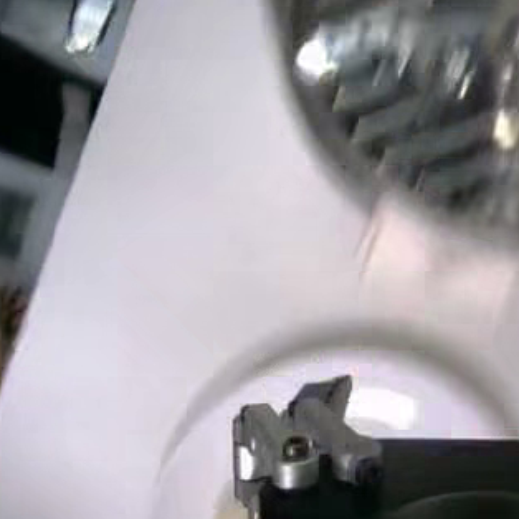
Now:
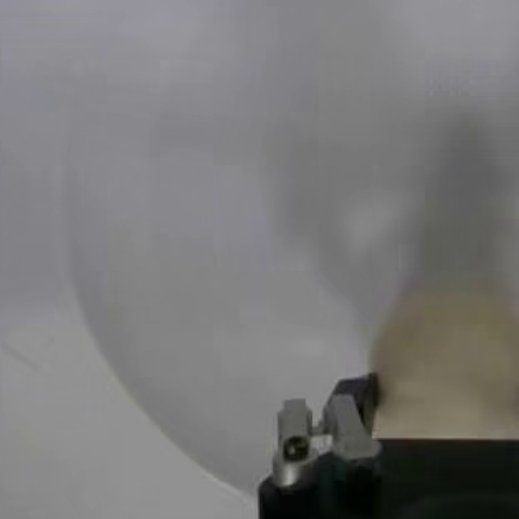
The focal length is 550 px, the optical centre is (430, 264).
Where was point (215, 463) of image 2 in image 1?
out of view
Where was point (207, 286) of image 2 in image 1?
out of view
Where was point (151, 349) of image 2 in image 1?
out of view
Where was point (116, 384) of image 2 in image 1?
out of view
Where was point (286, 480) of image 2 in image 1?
on the gripper
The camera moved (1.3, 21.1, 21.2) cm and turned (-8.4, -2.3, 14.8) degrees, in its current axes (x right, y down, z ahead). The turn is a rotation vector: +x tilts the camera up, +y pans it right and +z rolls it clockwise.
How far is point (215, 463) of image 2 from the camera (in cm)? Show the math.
Match in image 1: out of view, so can't triangulate
Depth ≈ 27.3 cm
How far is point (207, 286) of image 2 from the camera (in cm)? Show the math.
Match in image 1: out of view, so can't triangulate
Depth ≈ 26.9 cm
